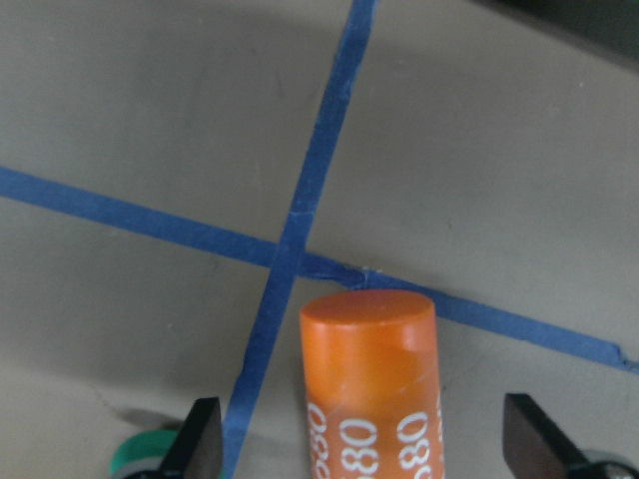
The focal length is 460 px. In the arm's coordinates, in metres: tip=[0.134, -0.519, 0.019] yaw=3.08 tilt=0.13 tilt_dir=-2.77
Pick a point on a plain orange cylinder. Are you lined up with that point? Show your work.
Plain orange cylinder: at (369, 341)
Where the gripper would land: (358, 407)
Offset right in the picture ≈ 0.001 m
Offset up in the picture ≈ 0.028 m
Picture right, in the arm's axes = (cos(yaw), sin(yaw)) = (cos(3.08), sin(3.08)) = (-0.998, 0.062)
Picture up, in the arm's axes = (-sin(yaw), cos(yaw)) = (-0.062, -0.998)
Move = offset right × picture right + offset up × picture up = 0.001 × (-0.998, 0.062) + 0.028 × (-0.062, -0.998) = (-0.003, -0.028) m
New position = tip + move = (0.134, -0.519) + (-0.003, -0.028) = (0.131, -0.547) m
Length of the move = √((-0.003)² + (-0.028)²) = 0.028 m
Lined up (within 0.02 m)? 0.028 ≥ 0.02, so no
